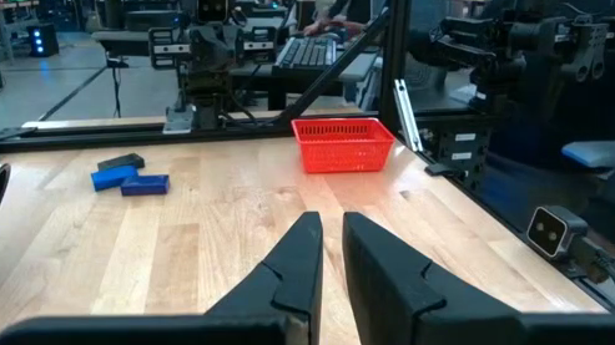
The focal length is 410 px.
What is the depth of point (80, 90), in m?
3.506
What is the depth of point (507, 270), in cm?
41.3
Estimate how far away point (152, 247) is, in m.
0.448
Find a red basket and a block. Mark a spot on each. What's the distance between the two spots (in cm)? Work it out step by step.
Red basket: at (344, 145), depth ≈ 60.9 cm
Block: at (106, 179), depth ≈ 56.4 cm
Offset across the image ≈ 34.3 cm
Depth offset = 60.9 - 56.4 = 4.5 cm
Distance = sqrt(offset across the image^2 + depth offset^2) = sqrt(34.3^2 + 4.5^2) = 34.6 cm
